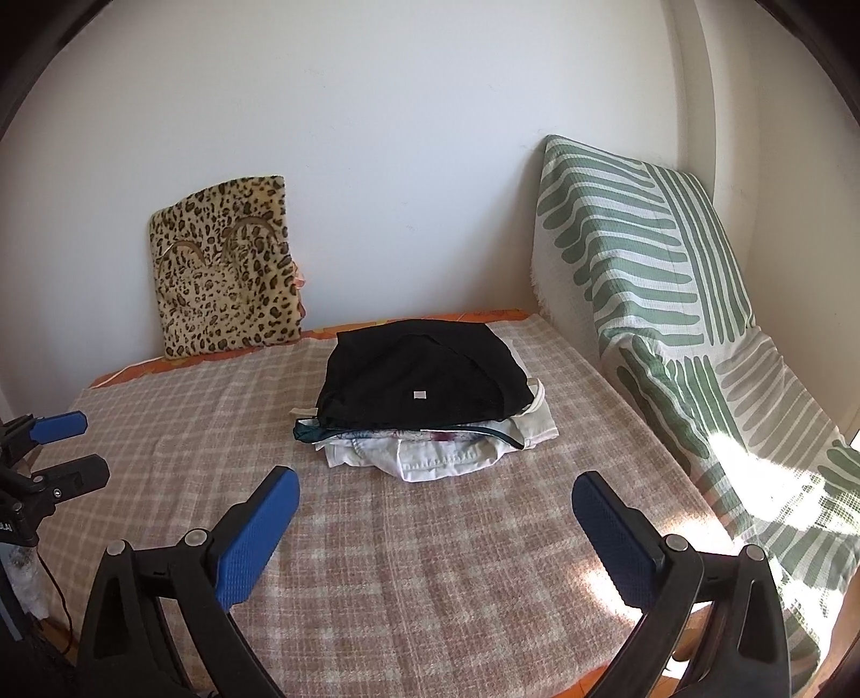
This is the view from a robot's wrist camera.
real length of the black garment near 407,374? ~238 mm
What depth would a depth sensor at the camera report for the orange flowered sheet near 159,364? ~579 mm
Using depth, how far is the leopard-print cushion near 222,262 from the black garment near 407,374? ~508 mm
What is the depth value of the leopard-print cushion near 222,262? ~561 mm
